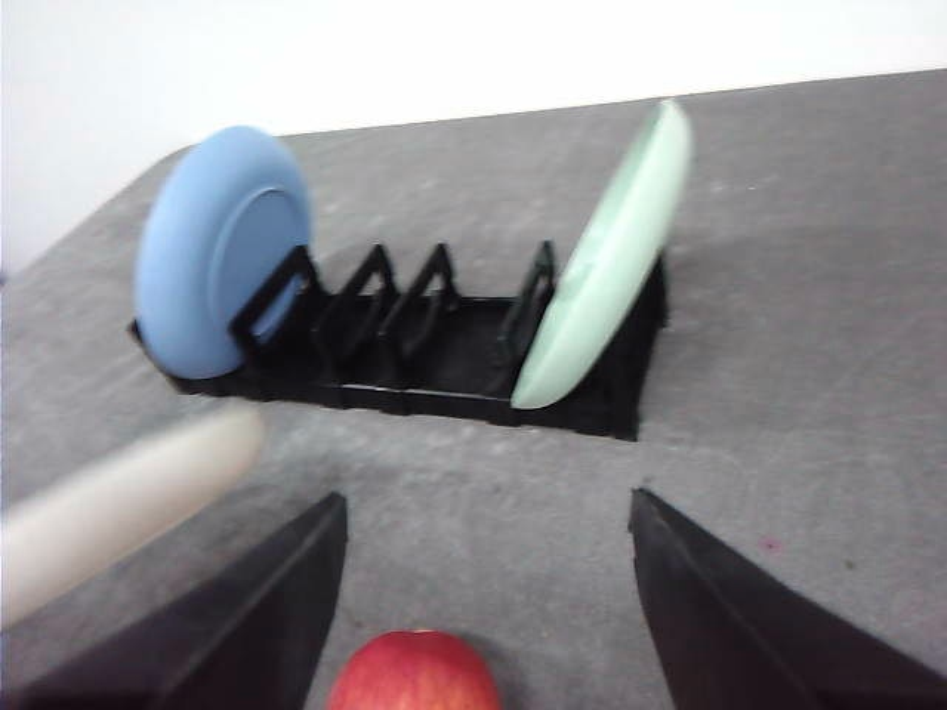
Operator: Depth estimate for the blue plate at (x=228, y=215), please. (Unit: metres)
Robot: 0.468
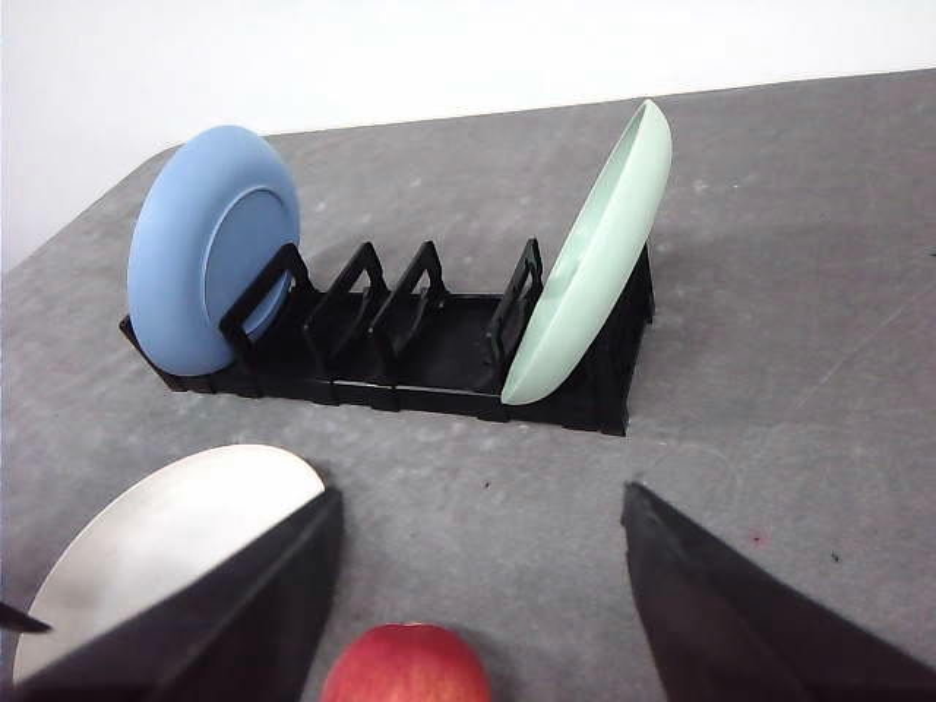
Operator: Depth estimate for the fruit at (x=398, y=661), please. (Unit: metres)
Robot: 0.288
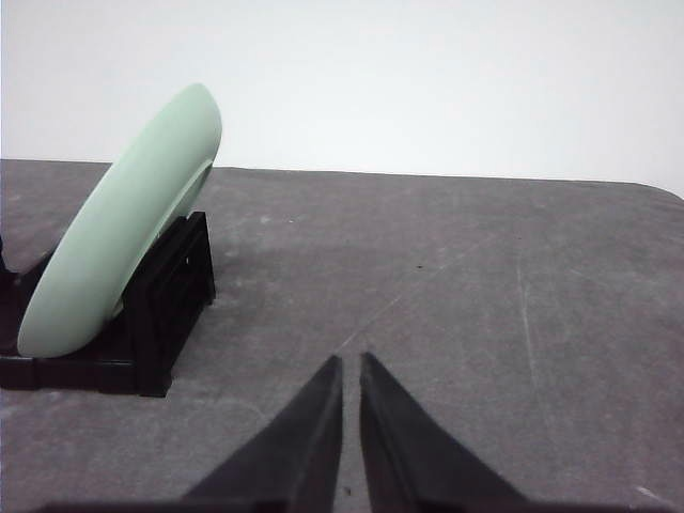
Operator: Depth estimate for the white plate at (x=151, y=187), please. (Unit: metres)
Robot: 0.236
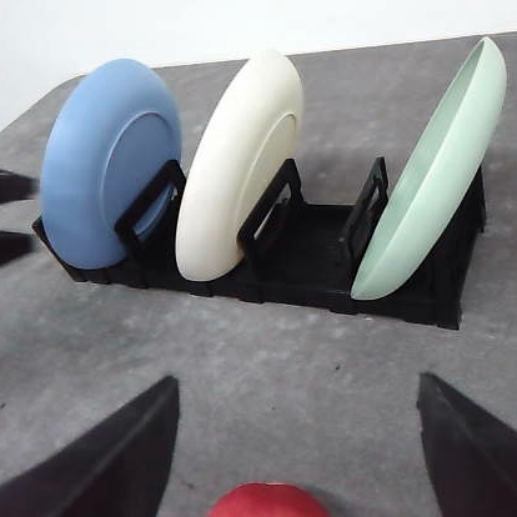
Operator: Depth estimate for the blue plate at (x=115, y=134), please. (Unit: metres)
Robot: 0.474
